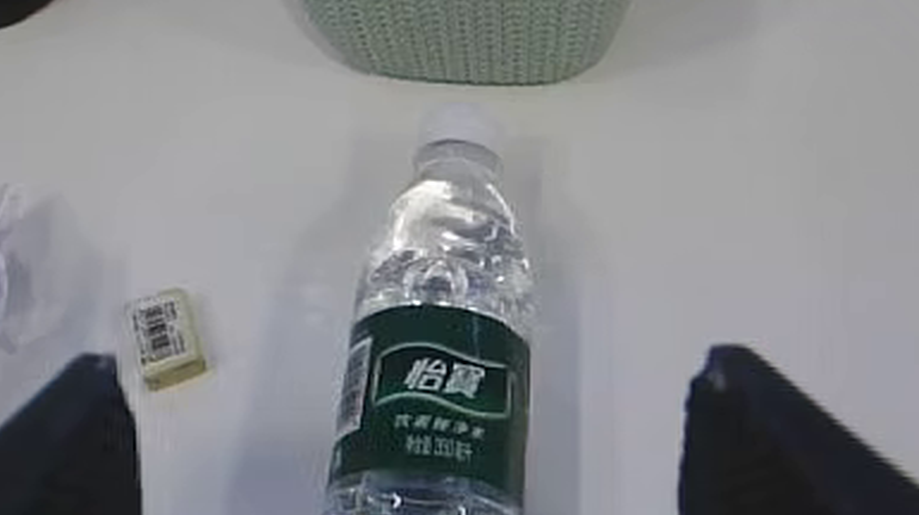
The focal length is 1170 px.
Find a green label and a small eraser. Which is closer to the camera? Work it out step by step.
Green label: at (438, 375), depth ≈ 34.9 cm
Small eraser: at (165, 339), depth ≈ 41.8 cm
Depths: 34.9 < 41.8
Answer: green label
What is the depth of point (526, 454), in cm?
36.2
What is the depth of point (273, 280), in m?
0.444
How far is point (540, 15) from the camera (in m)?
0.440
